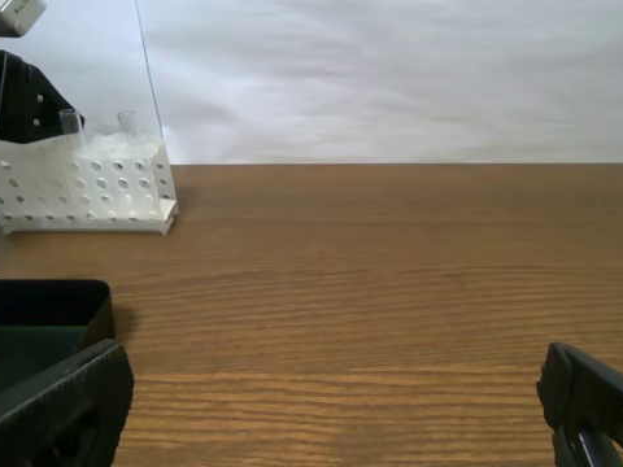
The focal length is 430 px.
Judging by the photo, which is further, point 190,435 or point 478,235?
point 478,235

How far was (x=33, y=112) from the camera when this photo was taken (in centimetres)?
36.8

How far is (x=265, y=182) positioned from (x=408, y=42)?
26.3 centimetres

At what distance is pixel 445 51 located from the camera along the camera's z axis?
21.73 inches

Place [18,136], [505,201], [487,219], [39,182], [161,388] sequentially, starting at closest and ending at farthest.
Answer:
[161,388] → [18,136] → [39,182] → [487,219] → [505,201]

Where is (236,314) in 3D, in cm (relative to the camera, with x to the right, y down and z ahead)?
(-6.3, 6.9, 36.3)

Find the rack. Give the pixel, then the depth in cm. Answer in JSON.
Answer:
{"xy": [75, 188], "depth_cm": 44.2}

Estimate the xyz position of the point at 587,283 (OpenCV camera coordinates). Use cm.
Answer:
(26.7, 4.8, 39.2)

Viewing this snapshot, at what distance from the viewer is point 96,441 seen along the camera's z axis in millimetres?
87

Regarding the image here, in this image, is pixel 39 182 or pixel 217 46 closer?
pixel 39 182

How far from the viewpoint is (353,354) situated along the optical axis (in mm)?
323

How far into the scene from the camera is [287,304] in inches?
14.70

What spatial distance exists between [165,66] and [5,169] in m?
0.231

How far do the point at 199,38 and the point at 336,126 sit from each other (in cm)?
21.1

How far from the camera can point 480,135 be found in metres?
0.613

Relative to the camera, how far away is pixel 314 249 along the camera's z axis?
1.453 ft

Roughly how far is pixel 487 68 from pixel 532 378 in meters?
0.430

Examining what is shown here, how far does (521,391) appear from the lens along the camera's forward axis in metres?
0.291
